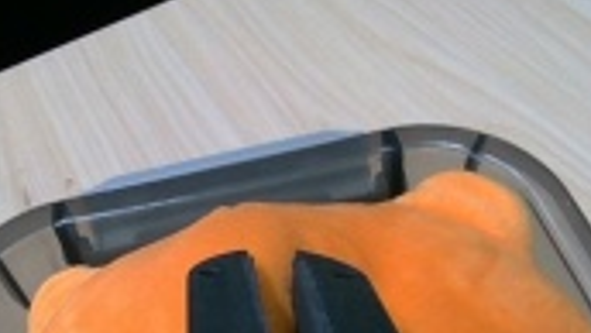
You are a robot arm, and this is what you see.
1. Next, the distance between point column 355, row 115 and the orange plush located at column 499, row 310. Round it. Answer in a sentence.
The real-world distance between point column 355, row 115 and the orange plush located at column 499, row 310 is approximately 30 cm.
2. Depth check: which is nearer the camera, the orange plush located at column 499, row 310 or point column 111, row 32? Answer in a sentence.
Weighing the orange plush located at column 499, row 310 against point column 111, row 32 for camera distance, the nearer is the orange plush located at column 499, row 310.
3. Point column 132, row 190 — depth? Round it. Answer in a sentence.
From the lens, point column 132, row 190 is about 21 cm away.
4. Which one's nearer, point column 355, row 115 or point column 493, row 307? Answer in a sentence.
Depth-wise, of point column 355, row 115 and point column 493, row 307, the nearer is point column 493, row 307.
